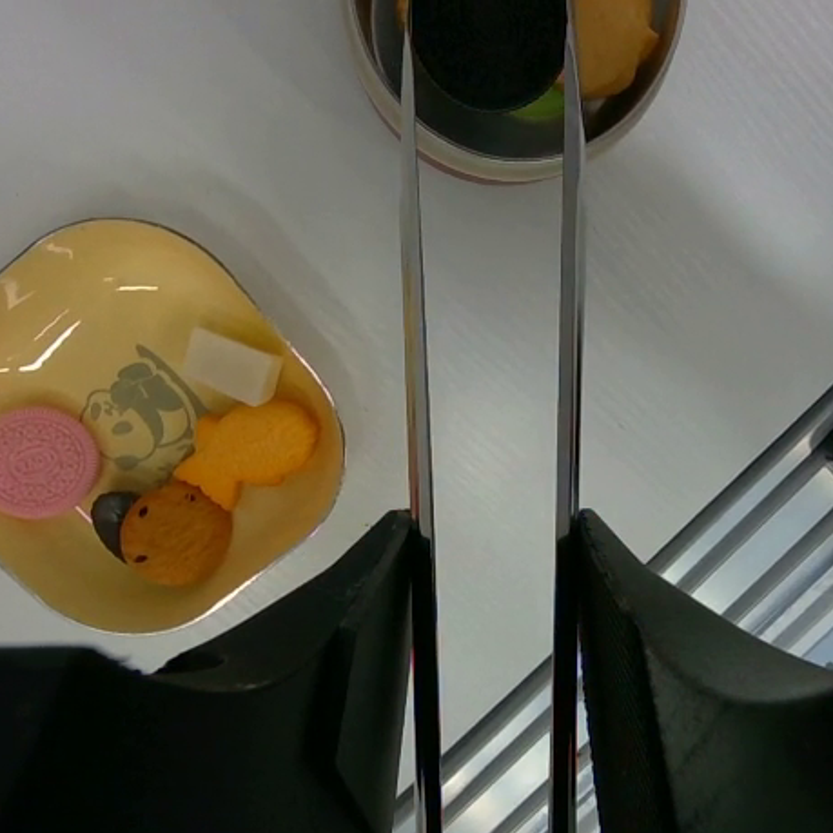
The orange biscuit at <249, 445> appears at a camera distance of 286 mm.
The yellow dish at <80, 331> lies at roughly 281 mm from the camera.
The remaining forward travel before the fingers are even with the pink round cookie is 89 mm.
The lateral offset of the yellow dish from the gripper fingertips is 165 mm to the left.
